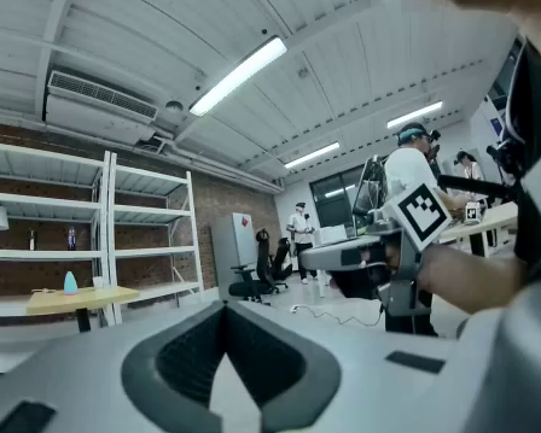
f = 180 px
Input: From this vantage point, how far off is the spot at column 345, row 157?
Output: 4.68 m.
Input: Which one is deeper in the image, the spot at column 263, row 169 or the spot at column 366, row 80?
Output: The spot at column 263, row 169.
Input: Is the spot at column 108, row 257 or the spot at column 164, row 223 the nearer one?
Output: The spot at column 108, row 257.
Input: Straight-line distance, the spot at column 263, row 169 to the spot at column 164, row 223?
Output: 2.99 m.
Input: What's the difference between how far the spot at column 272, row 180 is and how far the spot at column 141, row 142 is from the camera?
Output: 3.32 m.
